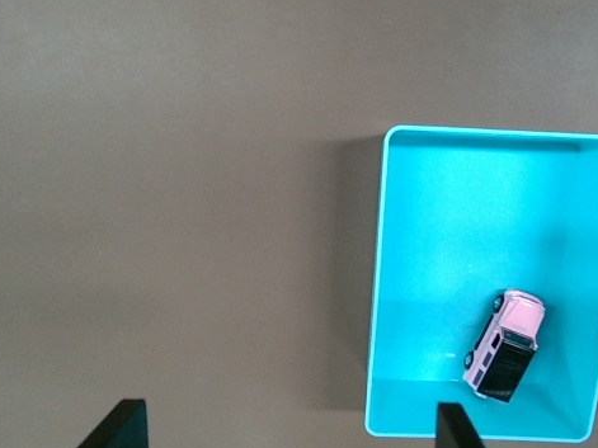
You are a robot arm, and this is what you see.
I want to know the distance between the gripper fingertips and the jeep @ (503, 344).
Around 40.5 centimetres.

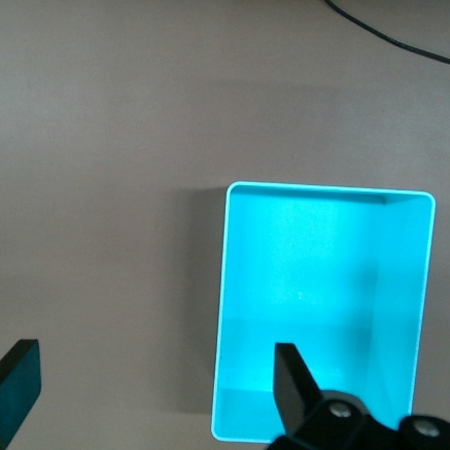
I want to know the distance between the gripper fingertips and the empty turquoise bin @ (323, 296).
Around 44.5 centimetres.

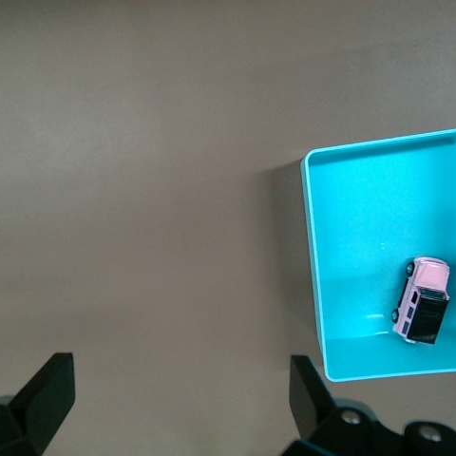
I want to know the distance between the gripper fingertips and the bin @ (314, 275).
Around 36.9 centimetres.

